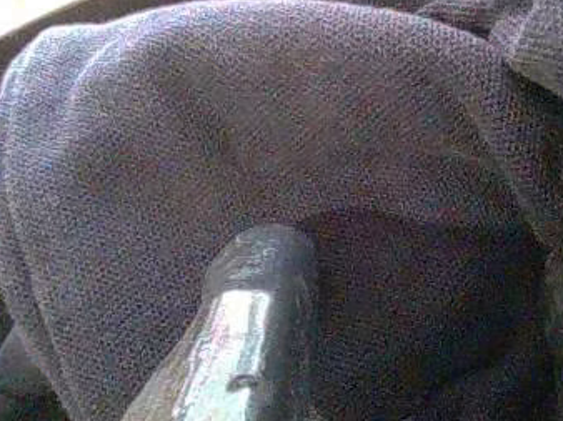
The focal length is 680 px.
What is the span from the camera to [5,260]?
0.407ft

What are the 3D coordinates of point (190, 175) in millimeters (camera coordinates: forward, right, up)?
(112, -14, 6)

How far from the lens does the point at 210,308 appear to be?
8.0 cm

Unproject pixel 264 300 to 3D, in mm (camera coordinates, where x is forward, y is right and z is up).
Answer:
(81, -2, -11)

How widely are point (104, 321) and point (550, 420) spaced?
7.1 cm

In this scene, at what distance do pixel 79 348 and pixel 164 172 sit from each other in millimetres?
31

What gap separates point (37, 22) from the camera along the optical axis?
0.20 meters

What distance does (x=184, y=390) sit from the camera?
0.07 meters

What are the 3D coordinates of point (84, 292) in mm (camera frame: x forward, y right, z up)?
(113, -31, -13)

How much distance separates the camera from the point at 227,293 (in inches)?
3.27

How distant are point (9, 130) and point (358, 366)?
0.230 feet

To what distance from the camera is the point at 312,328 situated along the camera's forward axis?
9.2 centimetres

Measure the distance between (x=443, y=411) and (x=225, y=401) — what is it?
0.06m

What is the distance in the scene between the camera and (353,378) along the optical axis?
11.3 centimetres

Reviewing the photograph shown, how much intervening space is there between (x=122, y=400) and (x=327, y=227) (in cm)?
4.3

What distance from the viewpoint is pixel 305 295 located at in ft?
0.30

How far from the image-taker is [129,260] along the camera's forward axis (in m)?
0.11

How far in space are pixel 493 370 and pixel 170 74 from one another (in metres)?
0.07
